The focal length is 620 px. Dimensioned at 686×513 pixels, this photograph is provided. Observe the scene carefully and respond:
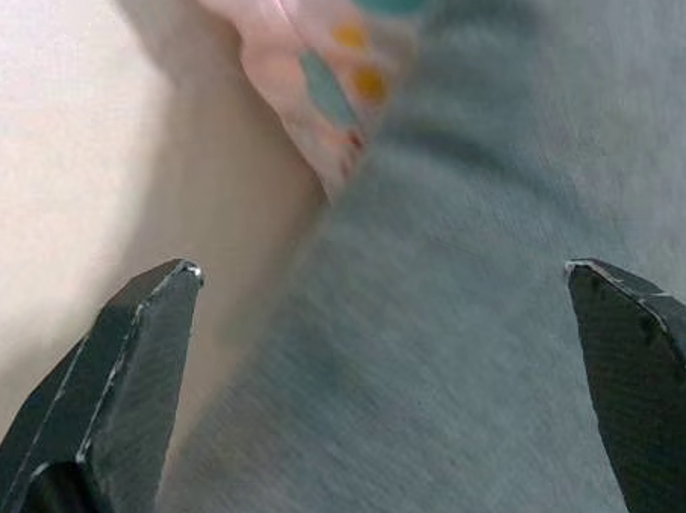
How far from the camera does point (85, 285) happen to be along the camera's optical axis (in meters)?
0.262

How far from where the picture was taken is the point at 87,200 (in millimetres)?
274

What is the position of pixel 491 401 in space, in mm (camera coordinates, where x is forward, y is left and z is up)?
(156, -37, -36)

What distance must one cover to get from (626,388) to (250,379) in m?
0.107

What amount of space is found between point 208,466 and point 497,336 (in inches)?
3.47

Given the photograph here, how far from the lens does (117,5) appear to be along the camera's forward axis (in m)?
0.311

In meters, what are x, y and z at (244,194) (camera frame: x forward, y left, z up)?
(0.313, 0.050, 0.032)

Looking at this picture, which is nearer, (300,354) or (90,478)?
(90,478)

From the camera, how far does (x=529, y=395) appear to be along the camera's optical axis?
15.5cm

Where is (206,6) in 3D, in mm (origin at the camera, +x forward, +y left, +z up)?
(300, 68, 125)

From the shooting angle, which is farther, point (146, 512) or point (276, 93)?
point (276, 93)

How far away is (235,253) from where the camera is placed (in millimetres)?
304

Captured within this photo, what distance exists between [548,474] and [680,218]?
7.2 centimetres

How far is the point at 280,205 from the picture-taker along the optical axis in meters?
0.324

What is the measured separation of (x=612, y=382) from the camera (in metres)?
0.097

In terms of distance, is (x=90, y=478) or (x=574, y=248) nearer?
(x=90, y=478)

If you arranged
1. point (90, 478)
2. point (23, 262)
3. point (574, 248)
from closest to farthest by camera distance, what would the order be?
1. point (90, 478)
2. point (574, 248)
3. point (23, 262)

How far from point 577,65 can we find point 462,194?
0.049 m

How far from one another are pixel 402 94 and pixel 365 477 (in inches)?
4.25

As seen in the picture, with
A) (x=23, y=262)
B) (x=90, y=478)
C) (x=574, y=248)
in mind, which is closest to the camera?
(x=90, y=478)

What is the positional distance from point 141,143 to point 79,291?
0.253ft

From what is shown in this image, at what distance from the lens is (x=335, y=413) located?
0.538ft

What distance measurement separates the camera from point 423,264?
160mm
